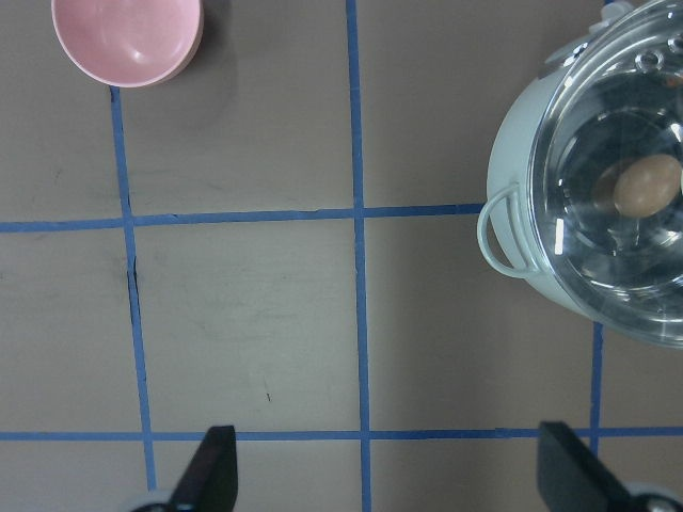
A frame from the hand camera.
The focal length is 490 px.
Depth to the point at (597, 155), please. Around 17.2 inches.
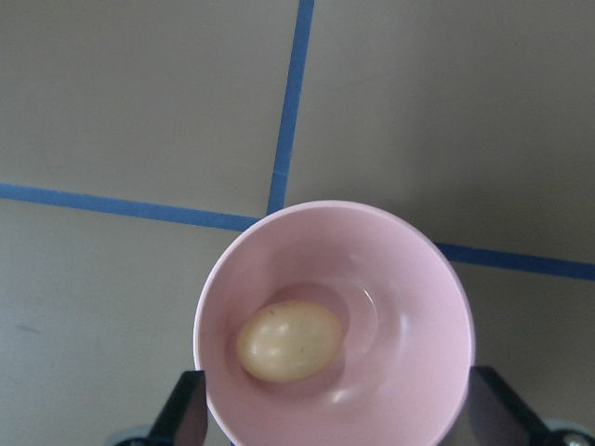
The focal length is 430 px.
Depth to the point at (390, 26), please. Around 11.1 inches.
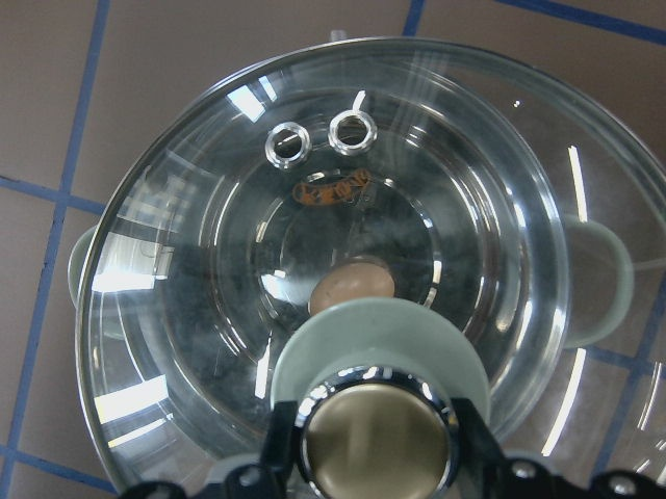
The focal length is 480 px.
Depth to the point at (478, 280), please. Around 10.8 inches.
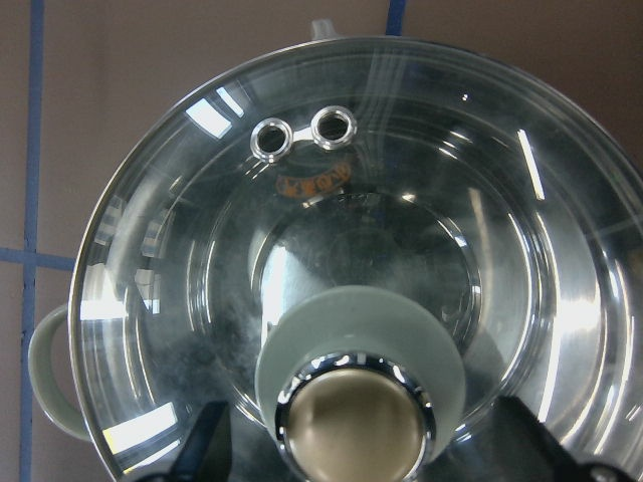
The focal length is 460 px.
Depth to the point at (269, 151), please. Around 8.4 inches.
